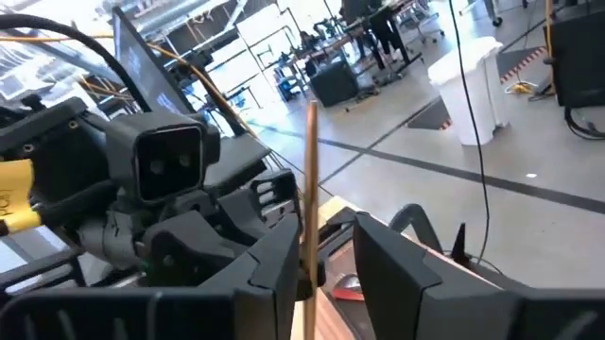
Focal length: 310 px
What's the distance to pixel [386, 162] from the camera position?
A. 2588 mm
B. 4083 mm
Answer: A
Are the camera and pixel [275, 187] separated by more than 400 mm?
A. No
B. Yes
Answer: A
I want to know how far pixel [386, 162] is from pixel [407, 289].
A. 12020 mm
B. 1224 mm
C. 5613 mm
D. 2621 mm
Answer: D
Need the closer of pixel [53, 295] and pixel [544, 197] to the camera.
A. pixel [544, 197]
B. pixel [53, 295]
Answer: B
